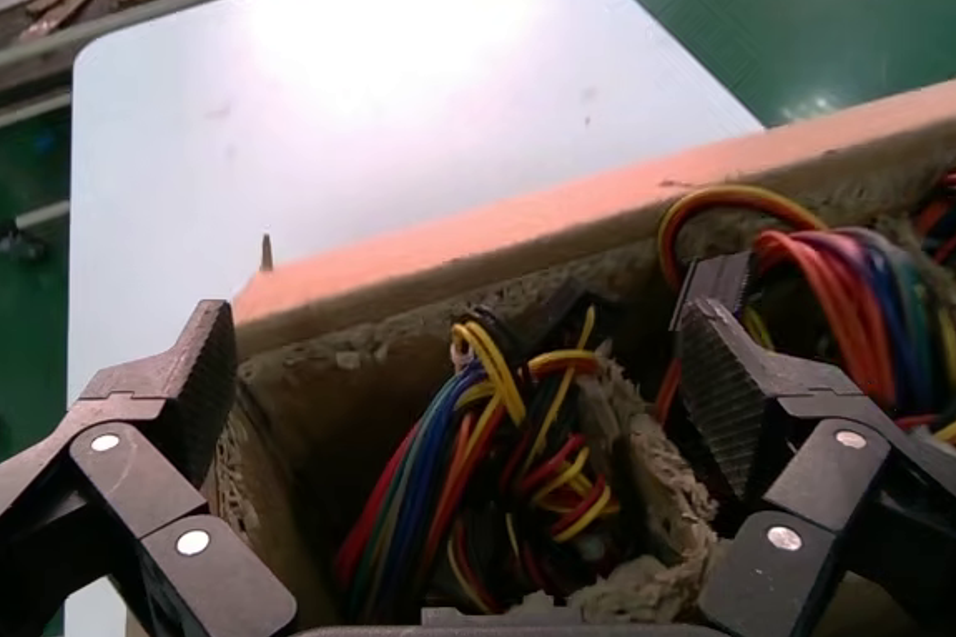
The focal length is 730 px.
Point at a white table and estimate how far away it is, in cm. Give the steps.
Position in the image: (195, 143)
Endpoints: (71, 223), (637, 3)
Span in pixels = √((637 − 71)² + (223 − 3)²) = 607 px
Real span ≈ 58.4 cm
Depth = focal length × real span ÷ span in pixels = 730 × 58.4 ÷ 607 = 70.2 cm
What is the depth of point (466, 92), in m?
0.676
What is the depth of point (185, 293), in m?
0.585
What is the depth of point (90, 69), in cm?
80.9
